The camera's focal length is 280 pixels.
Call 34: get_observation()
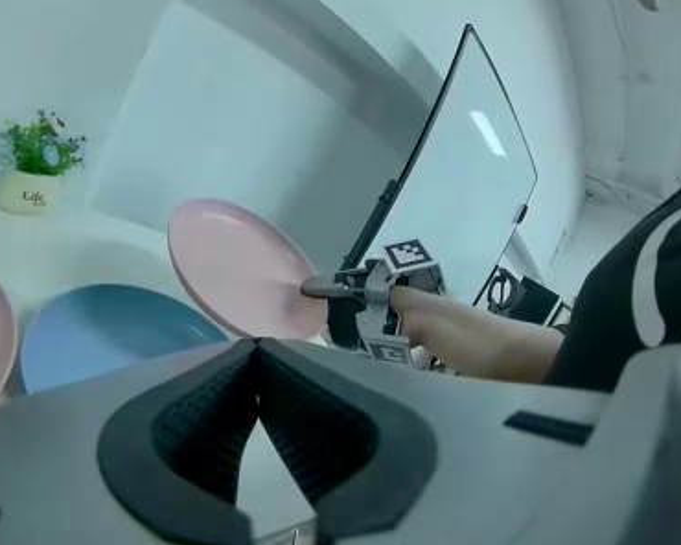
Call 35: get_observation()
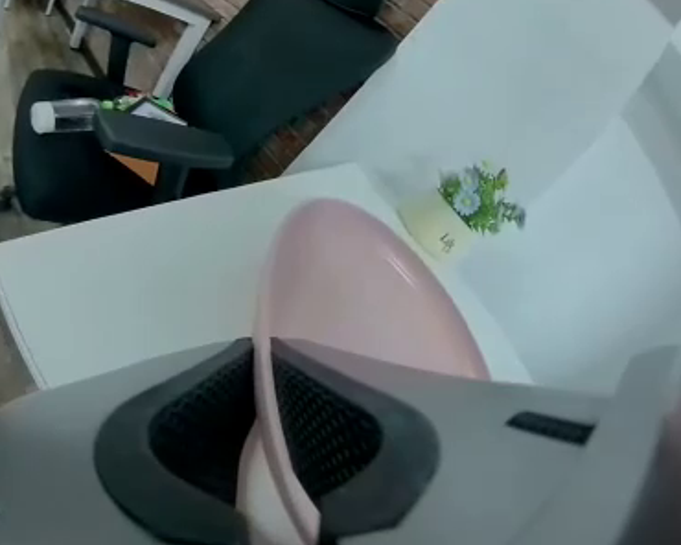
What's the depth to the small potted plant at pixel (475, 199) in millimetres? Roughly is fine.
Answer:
393 millimeters.
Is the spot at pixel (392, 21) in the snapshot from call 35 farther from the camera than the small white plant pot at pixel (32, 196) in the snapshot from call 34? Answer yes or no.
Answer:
Yes.
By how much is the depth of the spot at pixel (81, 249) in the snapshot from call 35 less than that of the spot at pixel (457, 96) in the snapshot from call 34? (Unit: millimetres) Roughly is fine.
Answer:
696 millimeters.
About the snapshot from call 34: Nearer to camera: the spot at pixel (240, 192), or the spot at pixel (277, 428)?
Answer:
The spot at pixel (277, 428).
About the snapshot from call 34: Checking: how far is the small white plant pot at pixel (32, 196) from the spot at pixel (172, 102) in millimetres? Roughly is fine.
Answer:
457 millimeters.
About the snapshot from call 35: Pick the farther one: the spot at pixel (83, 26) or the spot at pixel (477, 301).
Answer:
The spot at pixel (83, 26).
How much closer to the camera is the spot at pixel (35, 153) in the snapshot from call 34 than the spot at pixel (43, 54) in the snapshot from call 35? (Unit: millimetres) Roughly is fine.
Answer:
420 millimeters.
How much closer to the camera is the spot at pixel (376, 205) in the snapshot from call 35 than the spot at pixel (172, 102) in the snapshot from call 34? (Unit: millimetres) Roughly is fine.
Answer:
116 millimeters.
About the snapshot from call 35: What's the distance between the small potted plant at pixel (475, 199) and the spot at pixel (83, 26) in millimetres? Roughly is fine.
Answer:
2255 millimeters.
